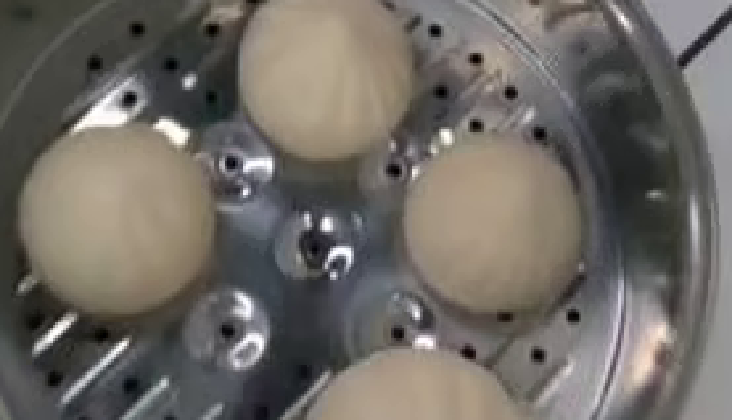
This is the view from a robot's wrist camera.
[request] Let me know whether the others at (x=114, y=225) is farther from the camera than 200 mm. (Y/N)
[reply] Y
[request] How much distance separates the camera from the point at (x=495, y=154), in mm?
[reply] about 360 mm
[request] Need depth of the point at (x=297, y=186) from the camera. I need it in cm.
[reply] about 38.6 cm
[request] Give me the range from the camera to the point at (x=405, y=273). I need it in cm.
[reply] about 37.6 cm
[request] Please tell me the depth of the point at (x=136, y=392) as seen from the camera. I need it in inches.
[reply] about 13.7 in
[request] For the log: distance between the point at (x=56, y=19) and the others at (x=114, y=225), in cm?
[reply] about 10.9 cm
